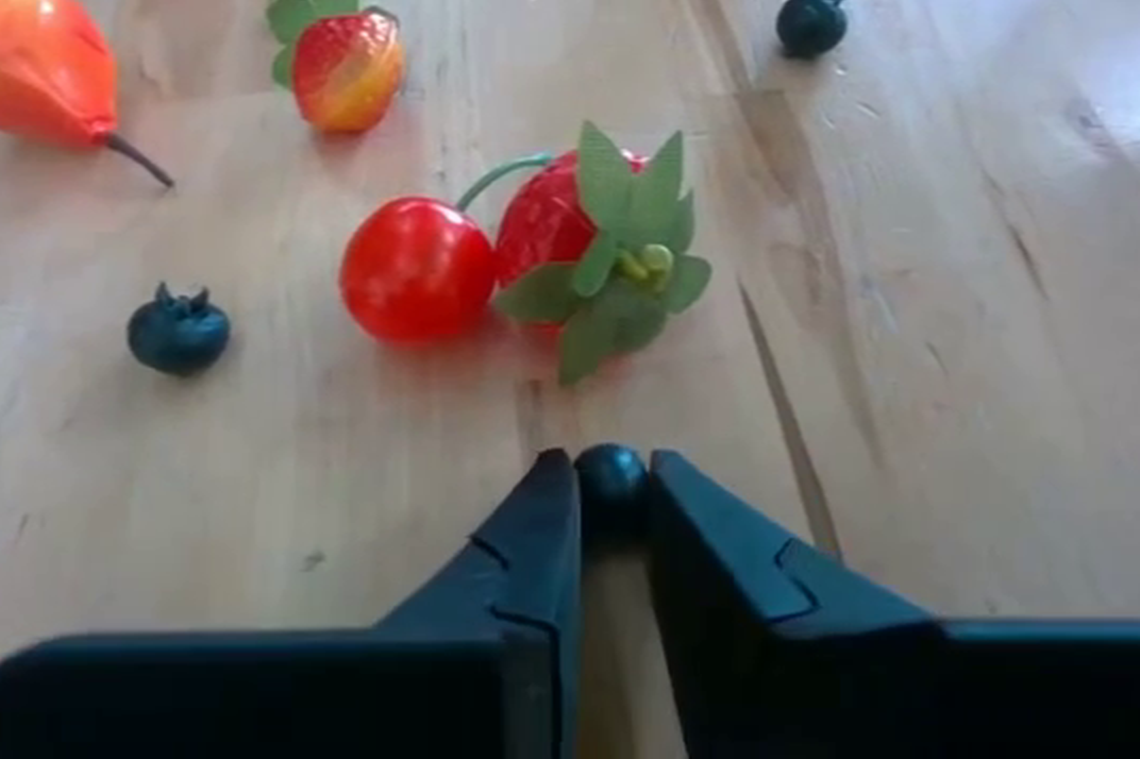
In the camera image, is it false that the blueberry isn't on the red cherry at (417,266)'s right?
no
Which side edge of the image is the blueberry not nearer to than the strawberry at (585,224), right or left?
right
